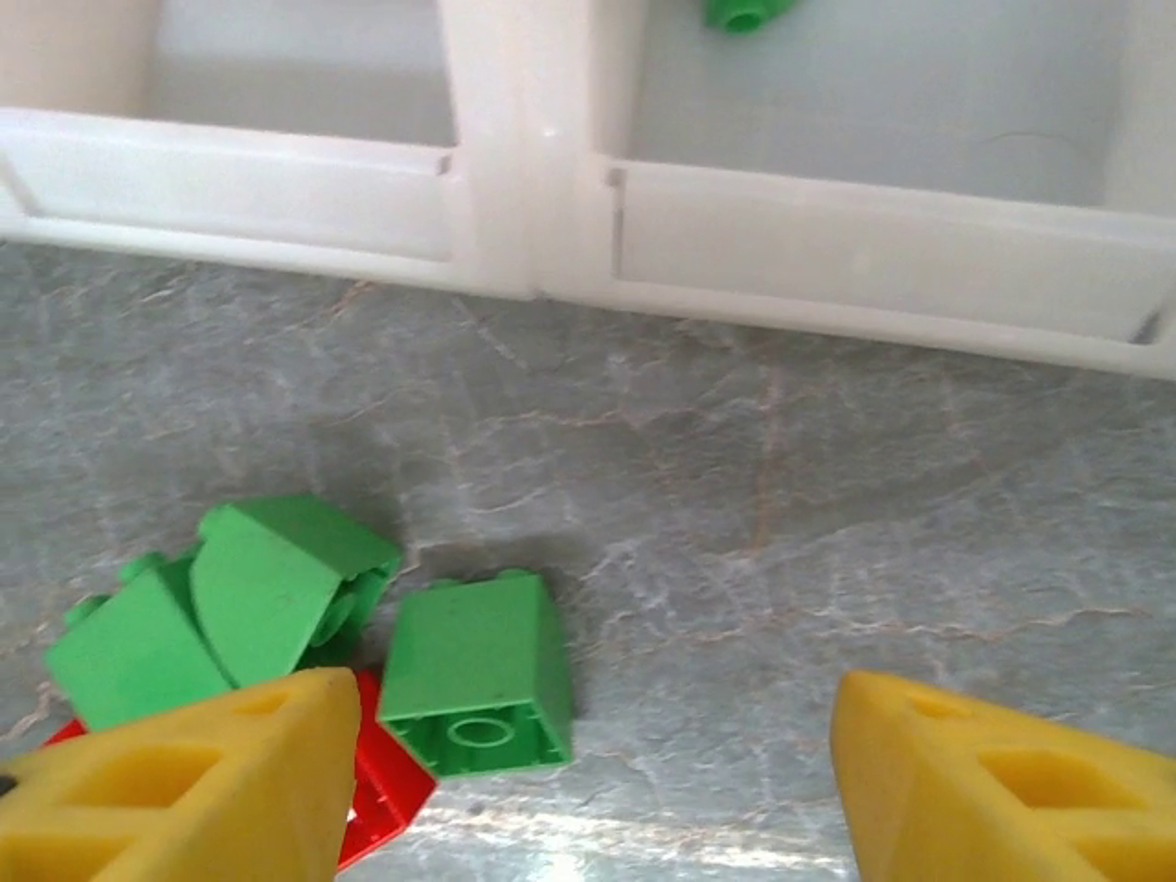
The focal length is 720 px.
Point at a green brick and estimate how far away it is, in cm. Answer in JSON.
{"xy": [129, 660], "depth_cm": 14.4}
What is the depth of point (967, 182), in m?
0.15
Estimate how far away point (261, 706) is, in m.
0.08
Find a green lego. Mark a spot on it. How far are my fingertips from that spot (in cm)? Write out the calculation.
Where the fingertips would meet: at (598, 705), depth ≈ 9.3 cm
Green lego: at (474, 699), depth ≈ 13.7 cm
Forward = object depth - fingertip depth = 13.7 - 9.3 = 4.4 cm
Right of the fingertips ≈ -2.3 cm
Down from the fingertips ≈ 1.5 cm
Straight-line distance = √(forward² + right² + down²) = √(4.4² + (-2.3)² + 1.5²) = 5.2 cm
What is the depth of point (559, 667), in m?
0.16
